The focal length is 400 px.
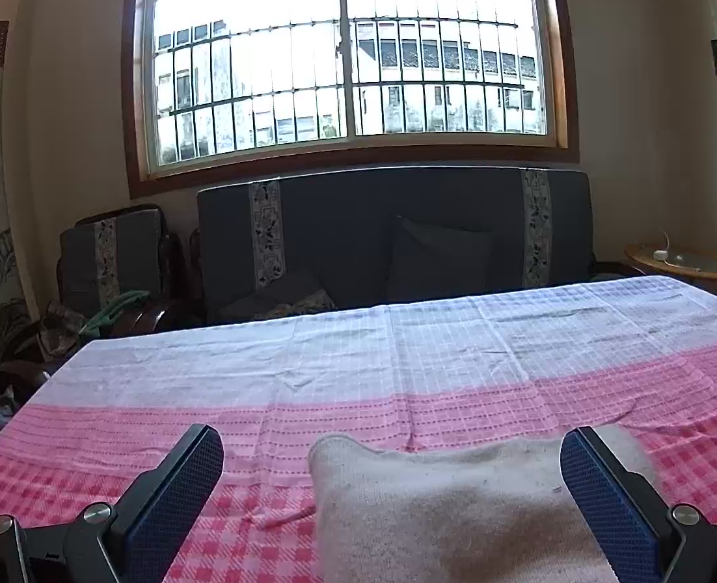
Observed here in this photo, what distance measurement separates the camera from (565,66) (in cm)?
138.2

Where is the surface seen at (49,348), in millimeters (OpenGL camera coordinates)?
(-1238, -204, -1234)

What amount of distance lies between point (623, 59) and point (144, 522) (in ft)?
7.11

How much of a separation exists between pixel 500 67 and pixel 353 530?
6.347 feet

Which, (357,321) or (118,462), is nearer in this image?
(118,462)

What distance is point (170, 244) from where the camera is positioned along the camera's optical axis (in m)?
1.46

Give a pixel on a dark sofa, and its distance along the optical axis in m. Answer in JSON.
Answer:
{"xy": [390, 235], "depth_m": 1.386}

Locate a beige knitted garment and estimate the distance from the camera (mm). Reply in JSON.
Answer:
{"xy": [466, 552], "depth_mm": 174}

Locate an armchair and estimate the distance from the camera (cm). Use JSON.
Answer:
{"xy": [116, 254], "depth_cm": 138.8}

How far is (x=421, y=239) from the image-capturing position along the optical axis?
1324mm

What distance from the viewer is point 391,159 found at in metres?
1.52

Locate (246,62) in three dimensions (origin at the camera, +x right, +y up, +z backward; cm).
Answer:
(-53.5, 105.7, -158.7)

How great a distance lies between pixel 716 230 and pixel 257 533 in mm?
2003

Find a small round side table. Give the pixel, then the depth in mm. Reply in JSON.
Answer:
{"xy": [680, 259], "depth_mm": 1138}

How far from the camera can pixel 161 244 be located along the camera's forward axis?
141.9cm

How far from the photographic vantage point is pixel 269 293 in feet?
4.65

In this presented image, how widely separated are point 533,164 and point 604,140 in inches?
15.92

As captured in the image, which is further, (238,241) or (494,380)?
(238,241)

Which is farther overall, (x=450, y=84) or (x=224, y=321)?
(x=450, y=84)

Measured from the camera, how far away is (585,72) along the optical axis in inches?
54.90

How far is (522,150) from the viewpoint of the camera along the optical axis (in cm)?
150.2
